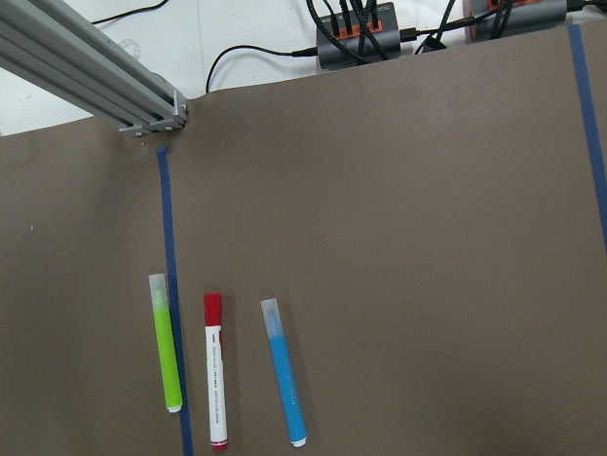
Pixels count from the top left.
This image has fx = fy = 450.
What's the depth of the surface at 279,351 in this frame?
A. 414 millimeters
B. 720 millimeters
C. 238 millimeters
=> A
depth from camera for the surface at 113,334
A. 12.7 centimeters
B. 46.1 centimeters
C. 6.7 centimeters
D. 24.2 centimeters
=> B
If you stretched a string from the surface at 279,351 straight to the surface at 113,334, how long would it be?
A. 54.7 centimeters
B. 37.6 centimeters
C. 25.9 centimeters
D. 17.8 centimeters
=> D
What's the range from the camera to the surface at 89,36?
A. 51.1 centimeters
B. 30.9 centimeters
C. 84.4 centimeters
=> B
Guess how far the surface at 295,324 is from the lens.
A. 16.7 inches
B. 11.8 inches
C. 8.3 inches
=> A
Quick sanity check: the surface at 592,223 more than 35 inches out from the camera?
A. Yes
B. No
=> B
